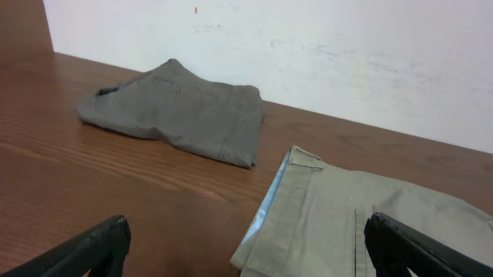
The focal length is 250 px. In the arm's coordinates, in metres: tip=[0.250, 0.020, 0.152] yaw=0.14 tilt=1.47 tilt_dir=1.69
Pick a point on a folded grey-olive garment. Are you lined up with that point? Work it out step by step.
Folded grey-olive garment: at (177, 111)
Where the gripper would land if it went straight down: below the picture
Gap right in the picture ≈ -0.093 m
Gap up in the picture ≈ 0.311 m
Picture right, in the arm's axes = (cos(yaw), sin(yaw)) = (cos(0.14), sin(0.14)) = (0.990, 0.140)
Picture up, in the arm's axes = (-sin(yaw), cos(yaw)) = (-0.140, 0.990)
Move = gap right × picture right + gap up × picture up = -0.093 × (0.990, 0.140) + 0.311 × (-0.140, 0.990) = (-0.136, 0.295) m
Target = tip + move = (0.250, 0.020) + (-0.136, 0.295) = (0.114, 0.315) m
Distance to move = √((-0.136)² + 0.295²) = 0.325 m
Lined up (within 0.02 m)? 0.325 ≥ 0.02, so no
